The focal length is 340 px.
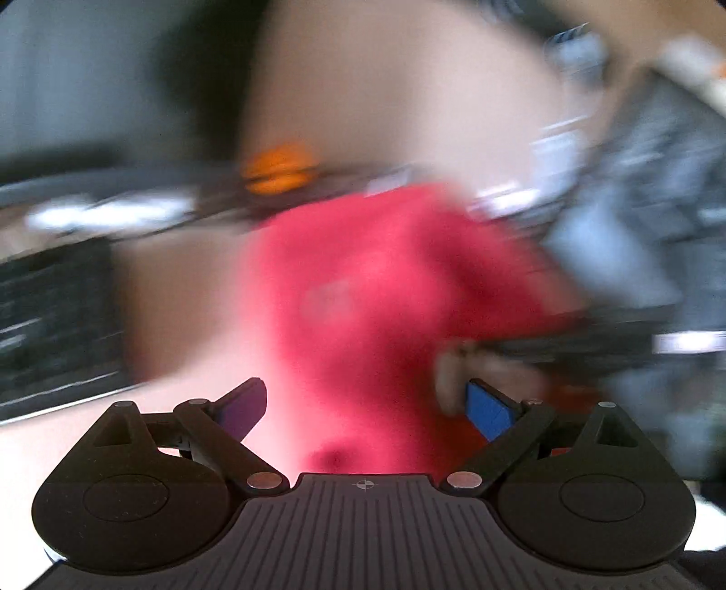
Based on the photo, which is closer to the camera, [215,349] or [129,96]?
[129,96]

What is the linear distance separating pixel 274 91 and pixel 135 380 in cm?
30.6

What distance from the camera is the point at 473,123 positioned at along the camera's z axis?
423 millimetres

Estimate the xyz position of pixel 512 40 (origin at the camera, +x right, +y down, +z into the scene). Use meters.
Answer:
(0.201, -0.355, 0.330)

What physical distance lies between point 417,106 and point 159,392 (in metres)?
0.417

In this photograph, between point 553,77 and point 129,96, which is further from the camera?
point 553,77

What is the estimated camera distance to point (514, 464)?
0.063 m

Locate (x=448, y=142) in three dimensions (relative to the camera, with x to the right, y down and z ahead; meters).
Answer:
(0.116, -0.221, 0.434)

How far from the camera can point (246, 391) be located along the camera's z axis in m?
0.114

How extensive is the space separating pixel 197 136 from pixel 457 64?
335 millimetres

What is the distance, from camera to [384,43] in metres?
0.302

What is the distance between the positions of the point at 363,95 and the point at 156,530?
0.412 m

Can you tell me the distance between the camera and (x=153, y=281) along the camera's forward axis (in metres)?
0.263

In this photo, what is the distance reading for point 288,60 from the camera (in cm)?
28.3

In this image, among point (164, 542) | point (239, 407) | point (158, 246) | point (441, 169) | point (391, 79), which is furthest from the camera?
point (441, 169)

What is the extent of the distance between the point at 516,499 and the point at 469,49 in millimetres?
470

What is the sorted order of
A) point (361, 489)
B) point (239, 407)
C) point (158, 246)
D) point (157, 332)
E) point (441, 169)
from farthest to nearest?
point (441, 169)
point (158, 246)
point (157, 332)
point (239, 407)
point (361, 489)

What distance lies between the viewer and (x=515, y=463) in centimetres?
6.3

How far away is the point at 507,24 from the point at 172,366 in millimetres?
539

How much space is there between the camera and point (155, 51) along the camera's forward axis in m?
0.146

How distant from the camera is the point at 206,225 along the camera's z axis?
32.4 cm

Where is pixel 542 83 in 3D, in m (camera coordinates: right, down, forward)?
(0.275, -0.335, 0.394)

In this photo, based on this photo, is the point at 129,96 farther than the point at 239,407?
Yes
